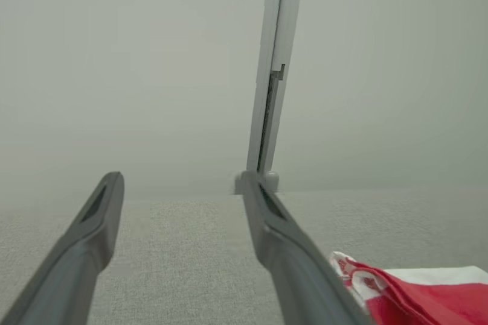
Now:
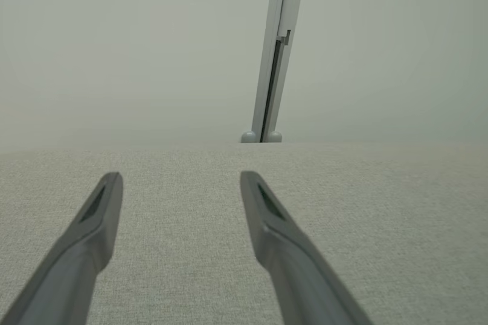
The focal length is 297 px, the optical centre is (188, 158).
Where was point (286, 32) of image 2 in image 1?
[280, 66]
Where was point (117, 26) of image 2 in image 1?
[95, 62]
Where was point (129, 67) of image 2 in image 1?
[109, 106]
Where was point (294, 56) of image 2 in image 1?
[288, 92]
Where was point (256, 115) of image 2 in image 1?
[250, 157]
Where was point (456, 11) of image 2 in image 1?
[453, 43]
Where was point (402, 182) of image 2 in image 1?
[447, 250]
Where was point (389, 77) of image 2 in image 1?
[388, 112]
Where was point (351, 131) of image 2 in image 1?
[351, 168]
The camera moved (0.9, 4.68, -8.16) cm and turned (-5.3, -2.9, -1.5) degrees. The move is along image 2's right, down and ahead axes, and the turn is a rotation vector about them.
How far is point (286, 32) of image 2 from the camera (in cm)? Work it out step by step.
In image 1: (280, 66)
Lens distortion: small
Without the rotation = (280, 66) rotated by (5.3, 2.9, 1.5) degrees = (303, 36)
Disparity in x = 303 - 286 = 17 px
Pixels from centre = 303 - 188 = 115 px
Depth = (focal length * move right - pixels from centre * move ahead) / disparity = (297 * 0.9 - 115 * (-8.16)) / 17 = (267.3 - (-938.4)) / 17 = 1205.7 / 17 = 70.9 cm
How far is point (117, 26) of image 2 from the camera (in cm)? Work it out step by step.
In image 1: (95, 62)
Lens distortion: small
Without the rotation = (95, 62) rotated by (5.3, 2.9, 1.5) degrees = (111, 30)
Disparity in x = 111 - 117 = -6 px, too small to triangulate
Estimated depth ~ 68.7 cm
